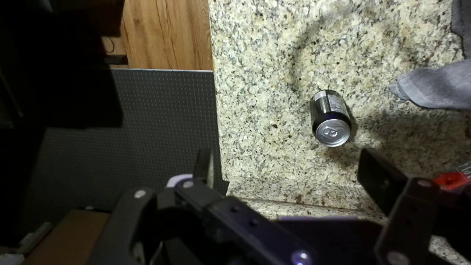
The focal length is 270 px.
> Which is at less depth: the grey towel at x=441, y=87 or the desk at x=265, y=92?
the grey towel
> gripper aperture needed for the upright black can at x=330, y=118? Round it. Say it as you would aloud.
seven centimetres
